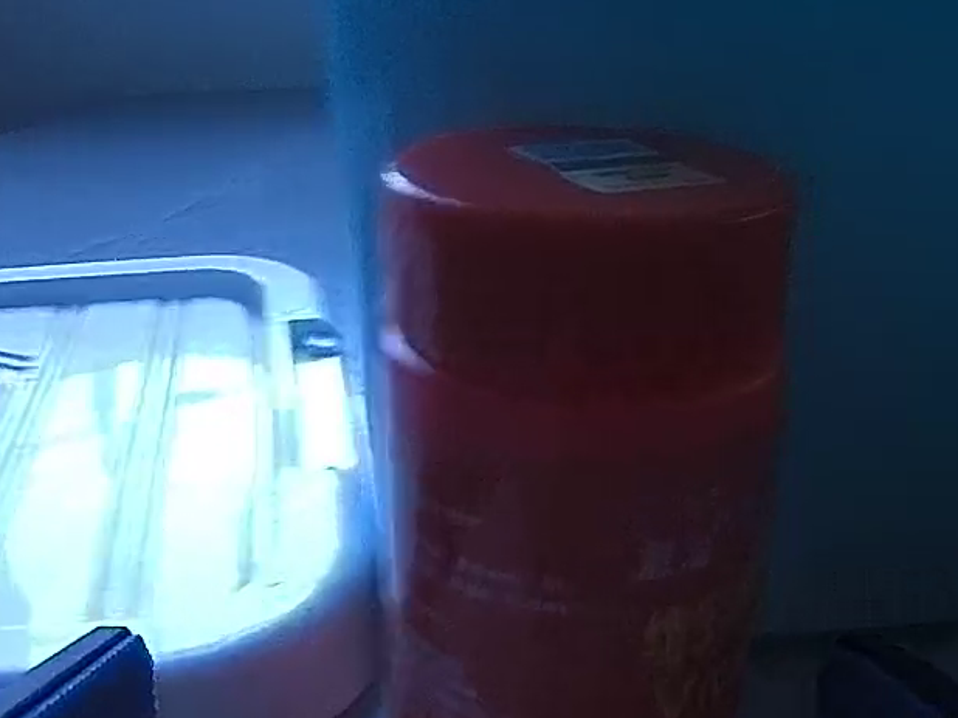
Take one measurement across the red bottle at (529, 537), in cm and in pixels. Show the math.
True size ≈ 4.7 cm
Edge pixels: (389, 531), (765, 548)
Size in the image = √((765 - 389)² + (548 - 531)²) = 376 px
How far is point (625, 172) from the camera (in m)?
0.132
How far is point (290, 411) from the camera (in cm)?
28.0
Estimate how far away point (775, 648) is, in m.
0.220
